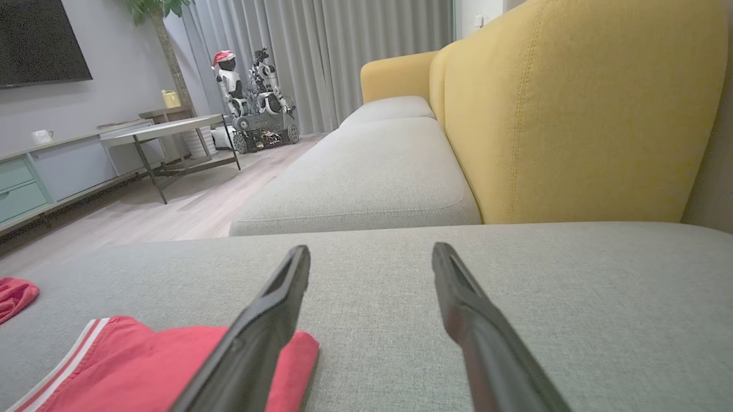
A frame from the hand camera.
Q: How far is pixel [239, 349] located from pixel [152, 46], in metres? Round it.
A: 3.98 metres
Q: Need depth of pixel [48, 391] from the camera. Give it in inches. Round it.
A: 8 inches
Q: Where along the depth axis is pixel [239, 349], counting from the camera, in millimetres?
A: 65 millimetres
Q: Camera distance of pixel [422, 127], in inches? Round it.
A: 49 inches
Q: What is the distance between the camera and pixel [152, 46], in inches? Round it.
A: 120 inches
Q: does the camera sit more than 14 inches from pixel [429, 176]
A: yes
